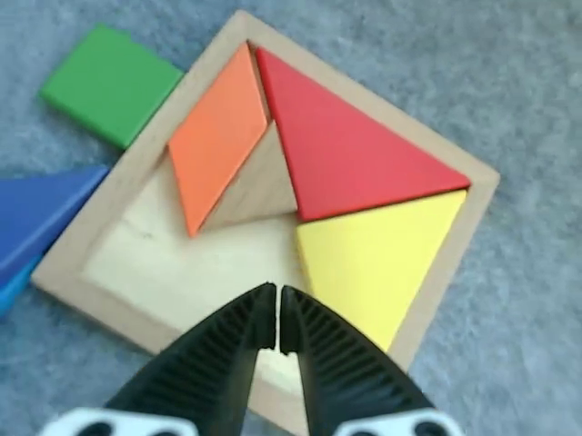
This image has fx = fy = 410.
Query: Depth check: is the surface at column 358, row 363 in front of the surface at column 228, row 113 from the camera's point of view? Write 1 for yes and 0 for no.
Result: 1
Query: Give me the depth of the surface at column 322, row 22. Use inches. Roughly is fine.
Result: 7 inches
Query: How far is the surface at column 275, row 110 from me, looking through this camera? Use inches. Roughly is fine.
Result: 6 inches
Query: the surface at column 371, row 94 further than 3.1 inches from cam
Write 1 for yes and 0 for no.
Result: 1
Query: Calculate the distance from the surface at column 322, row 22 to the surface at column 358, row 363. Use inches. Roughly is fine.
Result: 5 inches
